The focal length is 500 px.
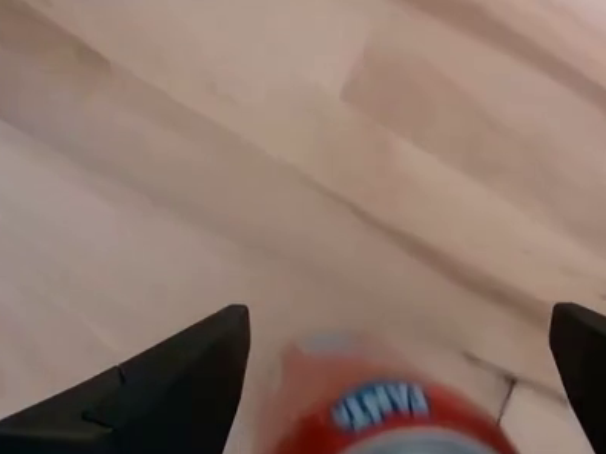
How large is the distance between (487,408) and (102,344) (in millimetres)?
192

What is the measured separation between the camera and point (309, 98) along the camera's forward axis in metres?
0.27

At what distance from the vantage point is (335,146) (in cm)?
26.6

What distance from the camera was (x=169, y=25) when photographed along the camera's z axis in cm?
26.8

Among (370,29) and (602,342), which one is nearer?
(602,342)

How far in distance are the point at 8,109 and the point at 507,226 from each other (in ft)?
0.86

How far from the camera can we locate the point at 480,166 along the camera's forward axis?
10.63 inches

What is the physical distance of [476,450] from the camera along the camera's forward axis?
0.09 m

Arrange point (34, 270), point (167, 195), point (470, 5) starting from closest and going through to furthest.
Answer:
point (34, 270)
point (167, 195)
point (470, 5)

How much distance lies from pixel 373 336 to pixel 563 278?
11.5 centimetres

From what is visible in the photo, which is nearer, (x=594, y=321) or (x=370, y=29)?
(x=594, y=321)

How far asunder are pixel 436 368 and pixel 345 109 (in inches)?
5.81

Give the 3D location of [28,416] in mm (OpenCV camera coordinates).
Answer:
(-33, 23, 64)

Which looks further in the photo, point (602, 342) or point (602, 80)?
point (602, 80)

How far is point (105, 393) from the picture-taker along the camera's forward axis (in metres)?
0.07

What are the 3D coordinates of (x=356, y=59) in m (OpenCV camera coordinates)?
(0.030, -0.092, 0.272)

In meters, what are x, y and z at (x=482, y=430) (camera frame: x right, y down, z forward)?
(0.038, 0.043, 0.099)

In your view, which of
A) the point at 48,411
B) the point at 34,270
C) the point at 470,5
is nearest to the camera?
the point at 48,411

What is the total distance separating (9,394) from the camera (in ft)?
0.68

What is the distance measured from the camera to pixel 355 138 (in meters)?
0.27

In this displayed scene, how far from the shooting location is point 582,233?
0.27 m

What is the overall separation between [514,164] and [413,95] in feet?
0.23

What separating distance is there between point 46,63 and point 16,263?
110mm
